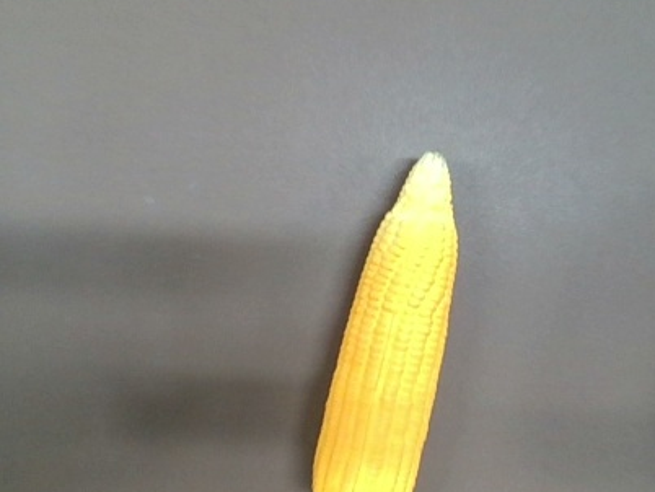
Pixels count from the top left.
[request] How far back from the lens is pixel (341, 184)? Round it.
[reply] 31 cm.
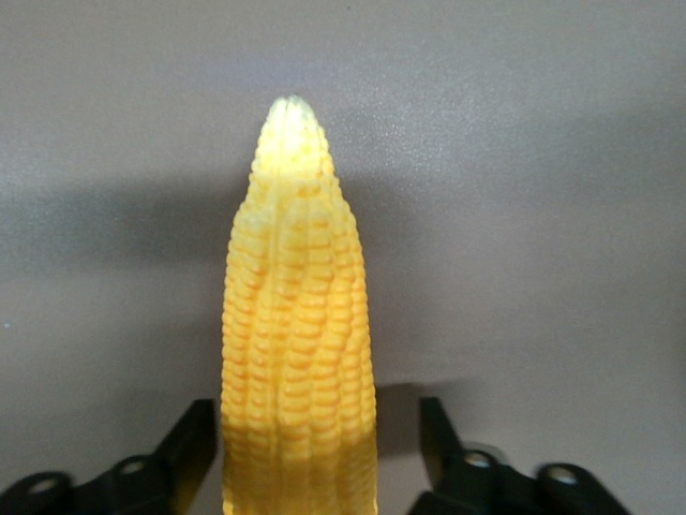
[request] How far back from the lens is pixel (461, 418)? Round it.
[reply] 16 cm.
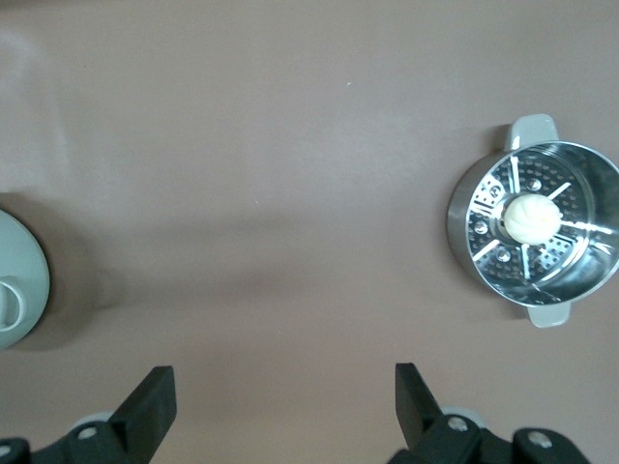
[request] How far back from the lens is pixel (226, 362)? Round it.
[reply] 63 cm.
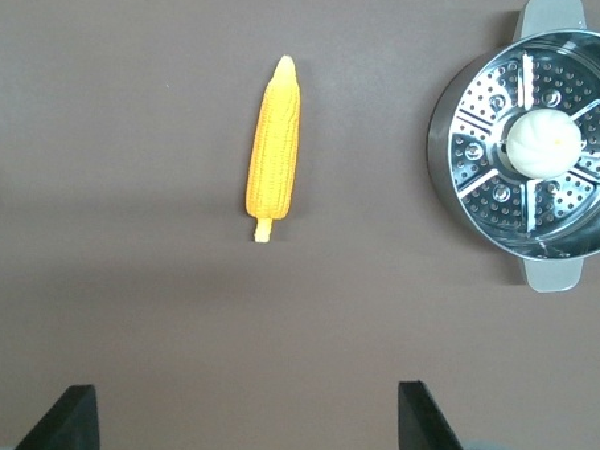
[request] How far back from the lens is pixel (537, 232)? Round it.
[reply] 62 cm.
